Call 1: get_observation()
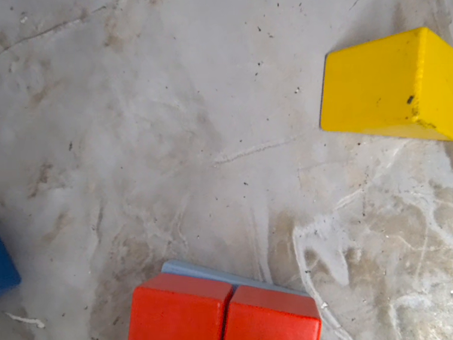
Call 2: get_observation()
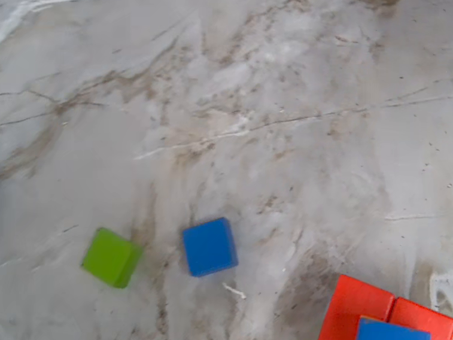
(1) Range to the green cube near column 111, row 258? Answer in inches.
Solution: About 10.8 inches.
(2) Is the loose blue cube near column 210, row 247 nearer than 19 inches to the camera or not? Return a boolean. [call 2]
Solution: True
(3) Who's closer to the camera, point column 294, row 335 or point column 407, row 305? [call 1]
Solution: Point column 294, row 335.
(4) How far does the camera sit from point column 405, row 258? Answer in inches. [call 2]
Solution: About 9.3 inches.
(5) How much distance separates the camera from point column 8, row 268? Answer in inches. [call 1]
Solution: About 7.0 inches.
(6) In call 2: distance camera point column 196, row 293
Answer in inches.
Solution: About 10.5 inches.
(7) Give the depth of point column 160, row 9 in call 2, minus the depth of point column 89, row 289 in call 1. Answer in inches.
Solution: 6.5 inches.
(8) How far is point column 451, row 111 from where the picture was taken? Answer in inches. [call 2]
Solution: About 10.0 inches.
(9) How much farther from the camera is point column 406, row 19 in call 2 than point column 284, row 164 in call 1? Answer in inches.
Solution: 4.5 inches.
